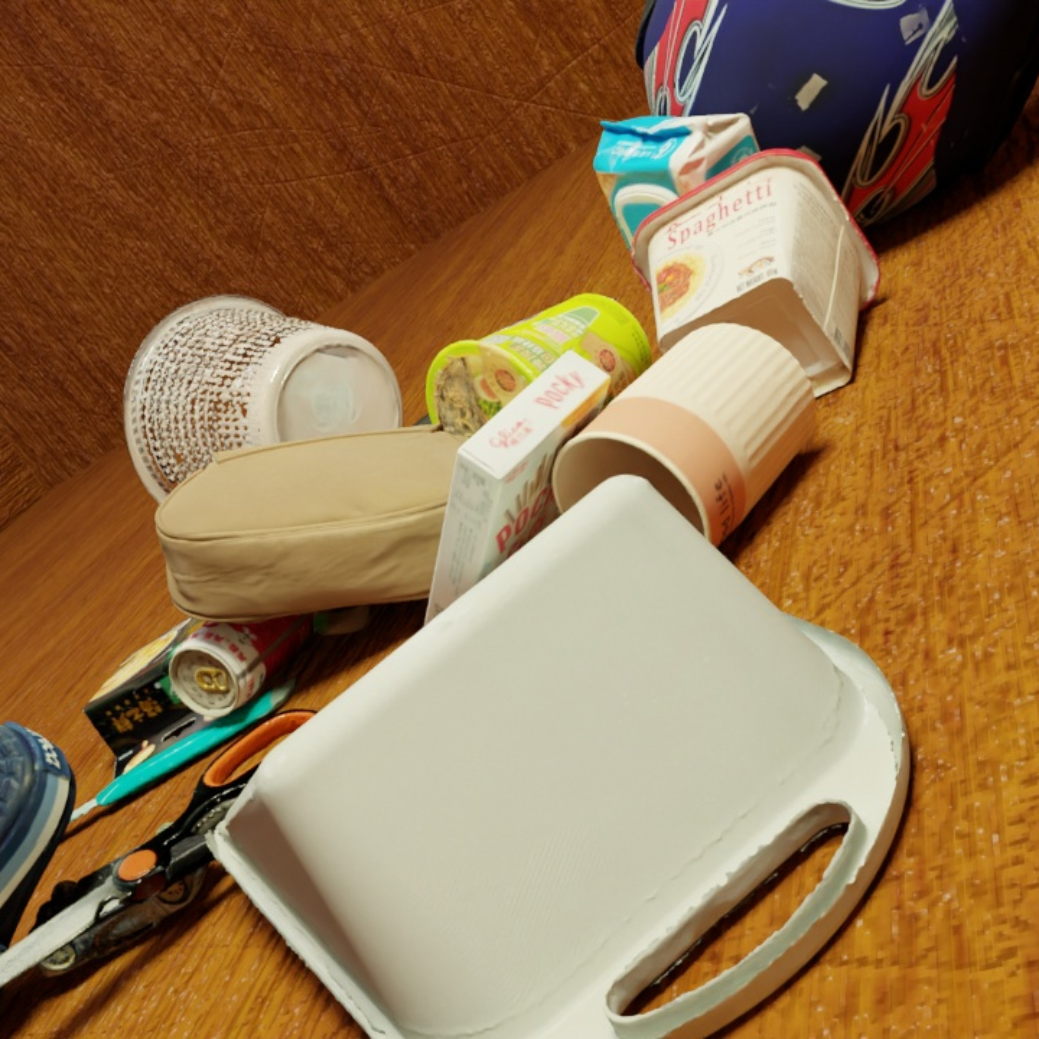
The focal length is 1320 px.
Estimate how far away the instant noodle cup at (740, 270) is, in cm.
73.2
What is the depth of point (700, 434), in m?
0.59
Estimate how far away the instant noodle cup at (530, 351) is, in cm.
86.9
